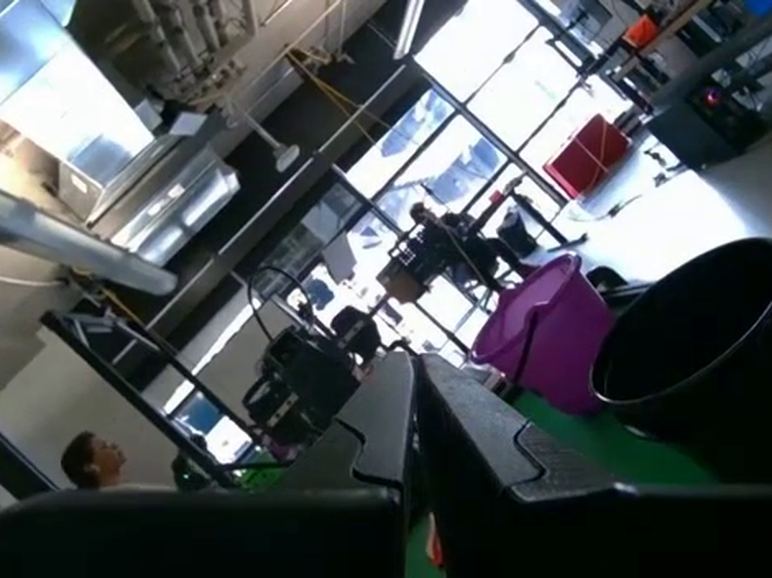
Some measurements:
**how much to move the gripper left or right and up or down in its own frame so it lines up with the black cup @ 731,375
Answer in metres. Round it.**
0.18 right, then 0.08 down

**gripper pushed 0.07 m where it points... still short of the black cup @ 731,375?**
yes

